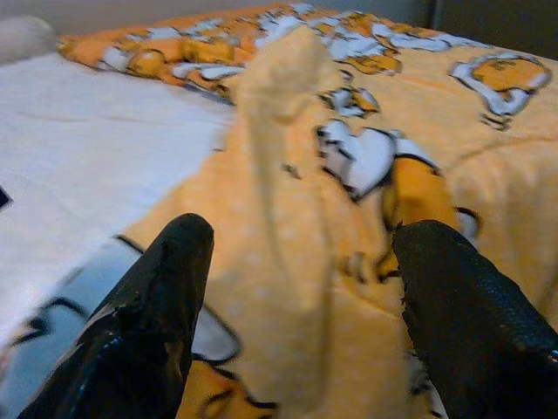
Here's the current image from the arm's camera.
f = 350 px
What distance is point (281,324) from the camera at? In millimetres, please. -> That's 300 millimeters.
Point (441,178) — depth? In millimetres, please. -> Roughly 336 millimeters from the viewpoint.
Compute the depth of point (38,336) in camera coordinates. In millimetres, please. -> About 279 millimeters.
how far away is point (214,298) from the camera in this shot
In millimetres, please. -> Point (214,298) sits about 291 millimeters away.
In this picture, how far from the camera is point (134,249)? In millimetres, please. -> That's 318 millimeters.
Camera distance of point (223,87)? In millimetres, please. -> About 610 millimeters from the camera.
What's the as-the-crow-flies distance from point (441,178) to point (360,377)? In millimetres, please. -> I'd say 207 millimeters.
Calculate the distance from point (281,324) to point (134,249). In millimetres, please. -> Approximately 146 millimeters.
